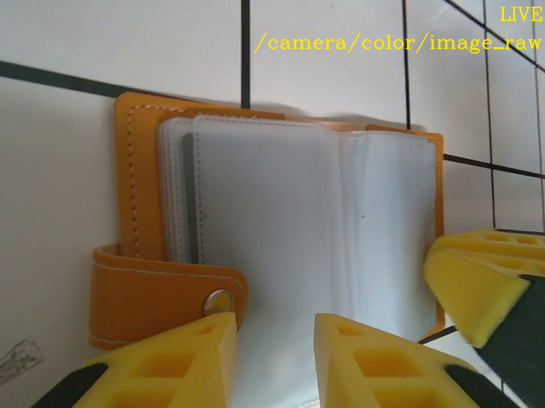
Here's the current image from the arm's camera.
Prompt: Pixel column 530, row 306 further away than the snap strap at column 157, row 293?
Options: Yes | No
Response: Yes

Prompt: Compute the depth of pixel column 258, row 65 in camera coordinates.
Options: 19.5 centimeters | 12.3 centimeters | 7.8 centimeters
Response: 12.3 centimeters

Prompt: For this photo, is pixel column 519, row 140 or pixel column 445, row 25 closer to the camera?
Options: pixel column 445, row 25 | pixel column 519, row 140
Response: pixel column 445, row 25

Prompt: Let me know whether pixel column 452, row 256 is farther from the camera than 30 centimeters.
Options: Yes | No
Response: No

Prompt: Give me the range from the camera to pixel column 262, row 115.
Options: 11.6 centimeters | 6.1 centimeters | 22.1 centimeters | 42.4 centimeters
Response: 11.6 centimeters

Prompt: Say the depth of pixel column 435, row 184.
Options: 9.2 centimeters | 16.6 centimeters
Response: 16.6 centimeters

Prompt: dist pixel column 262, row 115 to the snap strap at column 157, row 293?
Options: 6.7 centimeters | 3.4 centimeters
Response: 6.7 centimeters

